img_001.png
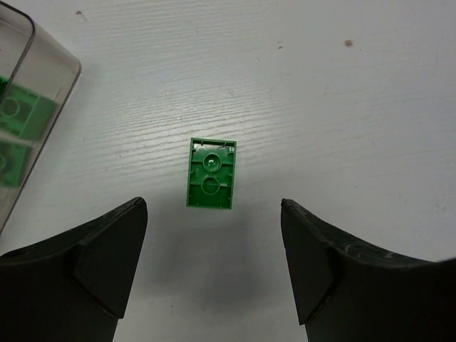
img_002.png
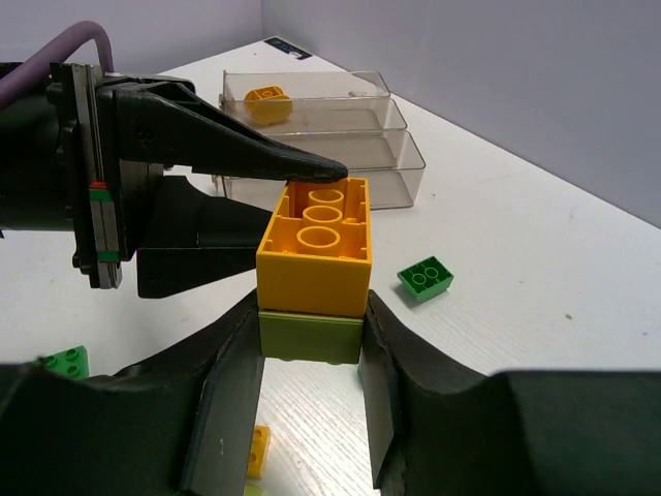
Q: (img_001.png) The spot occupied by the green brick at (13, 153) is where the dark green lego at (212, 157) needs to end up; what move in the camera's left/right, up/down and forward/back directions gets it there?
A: 132 mm to the left, then 2 mm up, then 11 mm back
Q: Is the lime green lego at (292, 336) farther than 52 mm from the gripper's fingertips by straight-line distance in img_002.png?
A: Nope
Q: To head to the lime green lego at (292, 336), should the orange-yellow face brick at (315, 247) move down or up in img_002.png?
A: Down
